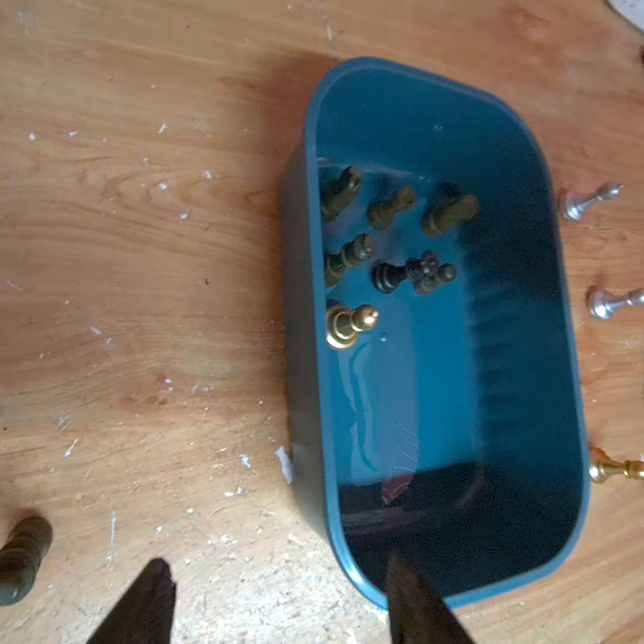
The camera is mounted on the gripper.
State the lateral offset of the tub @ (407, 384) with respect to the gripper tips.
Probably 3.4 inches right.
How far forward along the approach axis does the tub @ (407, 384) sit relative to the gripper's fingertips?
Something like 6.3 inches.
